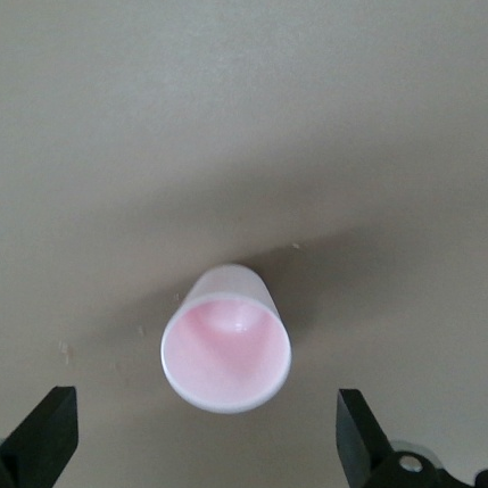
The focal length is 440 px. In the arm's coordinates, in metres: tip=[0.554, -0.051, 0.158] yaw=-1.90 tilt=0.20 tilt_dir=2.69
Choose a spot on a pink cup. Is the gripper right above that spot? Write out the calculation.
Pink cup: at (226, 347)
Spot straight below the gripper: (228, 251)
Error right in the image ≈ -0.002 m
Error up in the image ≈ -0.071 m
Image right, in the arm's axes = (cos(yaw), sin(yaw)) = (cos(-1.90), sin(-1.90)) = (-0.323, -0.946)
Image up, in the arm's axes = (-sin(yaw), cos(yaw)) = (0.946, -0.323)
Move = error right * image right + error up * image up = -0.002 * (-0.323, -0.946) + (-0.071) * (0.946, -0.323) = (-0.067, 0.025) m
Goal = tip + move = (0.554, -0.051) + (-0.067, 0.025) = (0.487, -0.026) m
Length of the move = sqrt((-0.067)^2 + 0.025^2) = 0.072 m
Lined up (within 0.02 m)? 0.072 >= 0.02, so no
